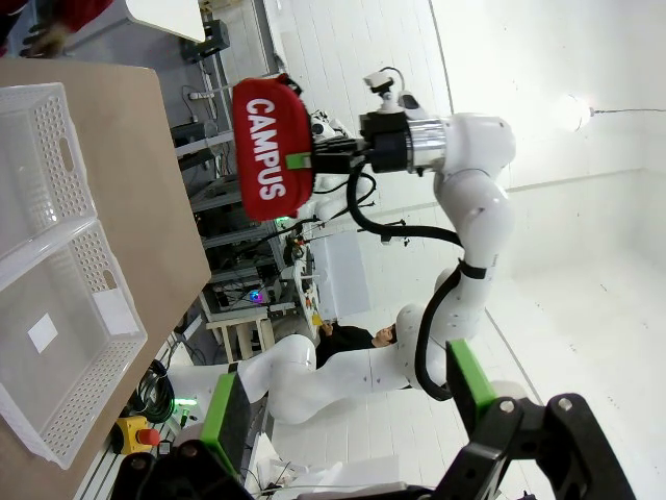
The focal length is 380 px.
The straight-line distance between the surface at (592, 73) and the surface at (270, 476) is 4.920 metres.
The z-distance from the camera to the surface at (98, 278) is 0.517 metres.
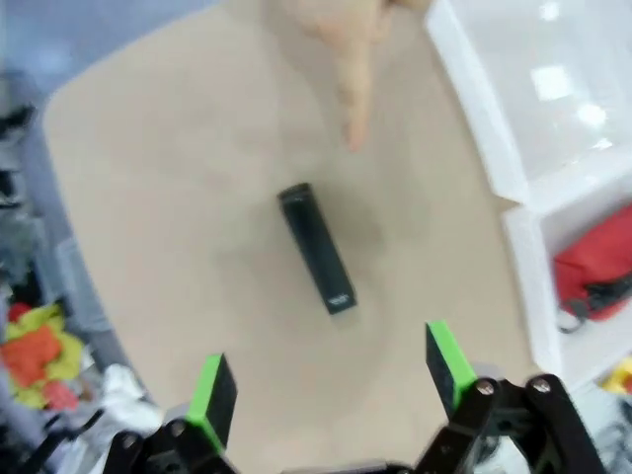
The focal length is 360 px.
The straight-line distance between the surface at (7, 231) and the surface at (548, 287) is 1.617 metres.
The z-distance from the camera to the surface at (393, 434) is 0.378 metres.
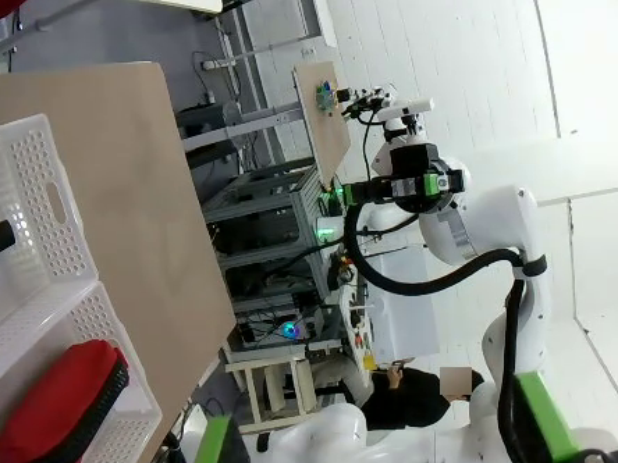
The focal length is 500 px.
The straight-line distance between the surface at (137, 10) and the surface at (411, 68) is 2.260 metres.
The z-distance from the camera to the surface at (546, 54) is 3.609 metres.
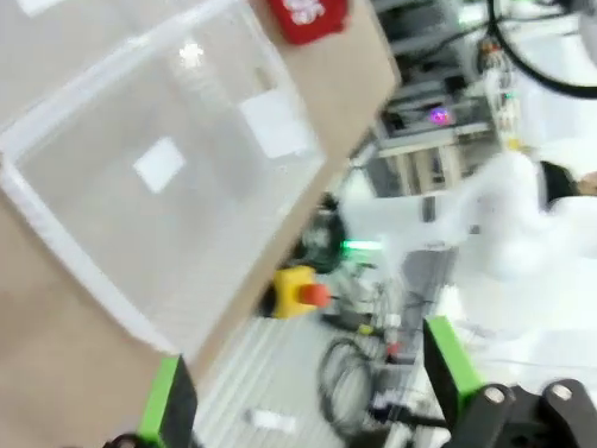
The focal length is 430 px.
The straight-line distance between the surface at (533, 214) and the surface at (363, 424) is 0.624 metres.
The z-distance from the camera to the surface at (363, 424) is 0.944 metres.
